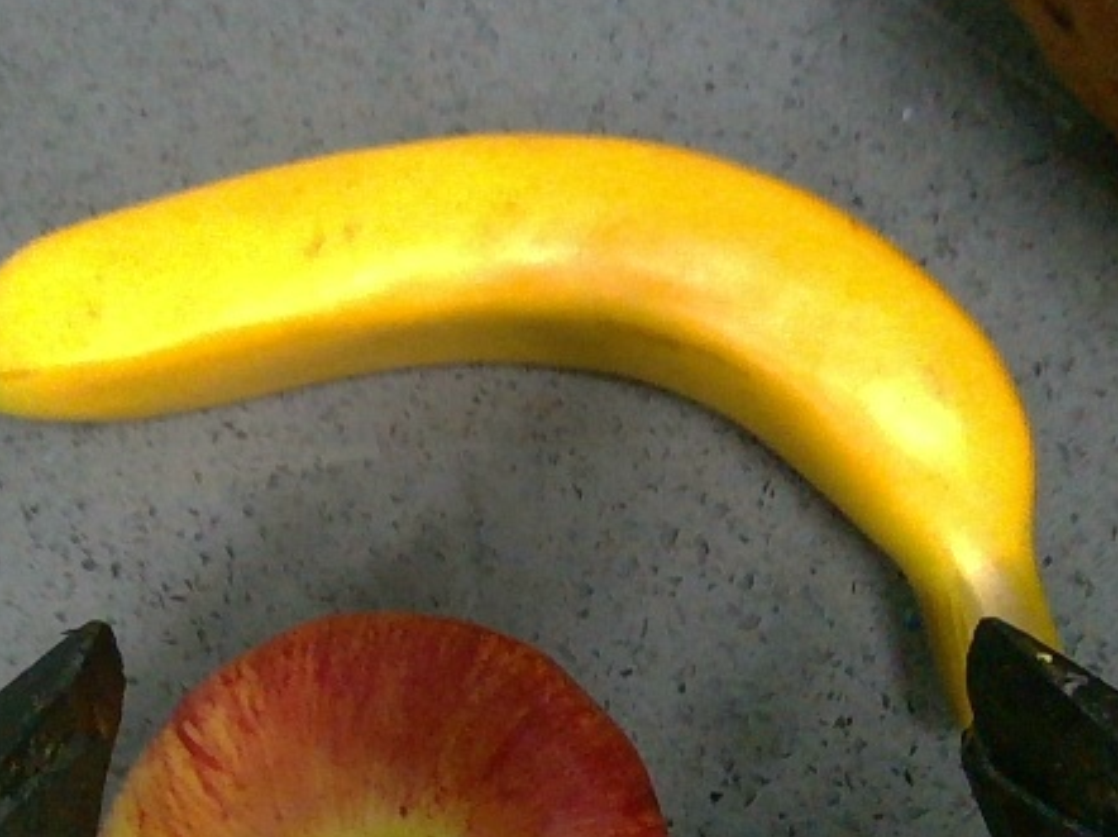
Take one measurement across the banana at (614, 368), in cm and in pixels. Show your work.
Physical size ≈ 15.2 cm
Opposite edges: (119, 210), (1032, 502)
Size in the image = √((1032 − 119)² + (502 − 210)²) = 959 px
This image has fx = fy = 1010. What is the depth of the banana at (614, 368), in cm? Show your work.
Depth = focal length × physical size / size in the image = 1010 × 15.2 / 959 = 16.0 cm
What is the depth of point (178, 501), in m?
0.186
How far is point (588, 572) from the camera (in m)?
0.175
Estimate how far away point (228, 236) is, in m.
0.165
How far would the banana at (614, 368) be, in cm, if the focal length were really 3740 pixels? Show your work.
Depth = focal length × physical size / size in the image = 3740 × 15.2 / 959 = 59.3 cm
